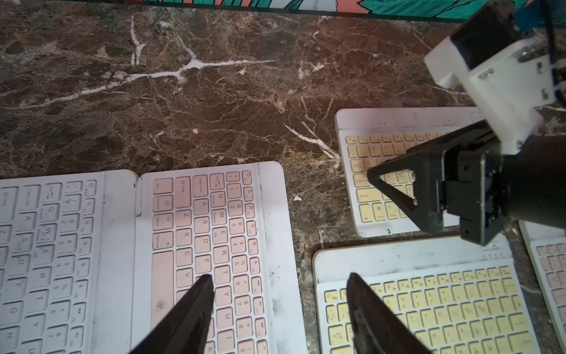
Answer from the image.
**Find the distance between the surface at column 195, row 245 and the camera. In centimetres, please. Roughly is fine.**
19

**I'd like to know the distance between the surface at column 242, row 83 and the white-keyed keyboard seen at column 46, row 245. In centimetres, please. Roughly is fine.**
24

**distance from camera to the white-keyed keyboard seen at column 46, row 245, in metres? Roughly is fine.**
0.17

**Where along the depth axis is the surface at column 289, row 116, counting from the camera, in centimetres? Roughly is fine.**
25

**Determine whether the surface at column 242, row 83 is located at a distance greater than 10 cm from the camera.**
Yes

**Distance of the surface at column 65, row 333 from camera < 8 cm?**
No

